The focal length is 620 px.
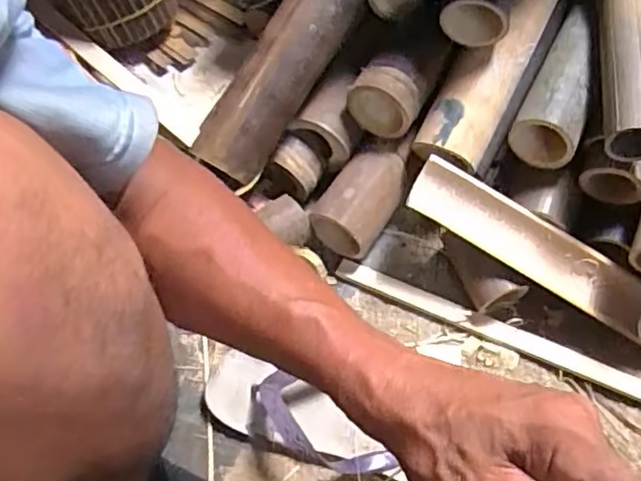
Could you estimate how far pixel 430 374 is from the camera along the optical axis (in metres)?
0.29

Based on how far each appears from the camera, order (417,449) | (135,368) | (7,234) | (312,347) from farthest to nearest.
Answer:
(312,347) > (417,449) > (135,368) > (7,234)

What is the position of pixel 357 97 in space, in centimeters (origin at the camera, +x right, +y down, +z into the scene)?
(4.1, -14.8, 64.1)

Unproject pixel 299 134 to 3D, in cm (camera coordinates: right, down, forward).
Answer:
(-1.9, -11.4, 67.7)

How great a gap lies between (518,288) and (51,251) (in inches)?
19.48

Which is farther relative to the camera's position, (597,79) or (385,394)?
(597,79)

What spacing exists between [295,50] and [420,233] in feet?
0.77

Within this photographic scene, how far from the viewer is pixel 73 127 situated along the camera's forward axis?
0.25m

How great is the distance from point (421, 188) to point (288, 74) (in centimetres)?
16.8

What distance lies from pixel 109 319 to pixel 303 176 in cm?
47.5

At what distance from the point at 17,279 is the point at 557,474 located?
202mm

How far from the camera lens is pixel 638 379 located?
23.30 inches

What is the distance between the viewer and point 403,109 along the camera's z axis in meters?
0.63

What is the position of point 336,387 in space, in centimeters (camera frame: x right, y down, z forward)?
(0.9, 7.1, 30.1)

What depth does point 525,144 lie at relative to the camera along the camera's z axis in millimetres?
617

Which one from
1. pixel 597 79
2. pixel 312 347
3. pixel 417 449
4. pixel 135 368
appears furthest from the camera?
pixel 597 79

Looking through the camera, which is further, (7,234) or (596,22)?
(596,22)

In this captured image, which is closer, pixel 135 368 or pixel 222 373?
pixel 135 368

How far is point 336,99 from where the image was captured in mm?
652

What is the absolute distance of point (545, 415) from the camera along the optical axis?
0.796ft

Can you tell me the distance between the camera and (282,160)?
0.65 meters

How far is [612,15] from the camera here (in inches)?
23.45

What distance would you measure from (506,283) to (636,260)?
0.12 meters
